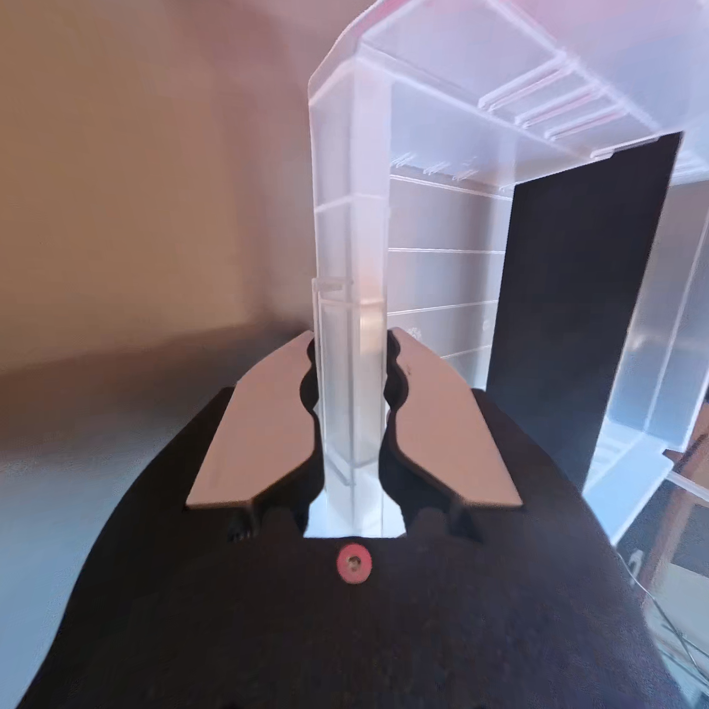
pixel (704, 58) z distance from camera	0.09 m
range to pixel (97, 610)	0.05 m
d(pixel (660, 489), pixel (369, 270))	1.90 m
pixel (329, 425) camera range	0.13 m
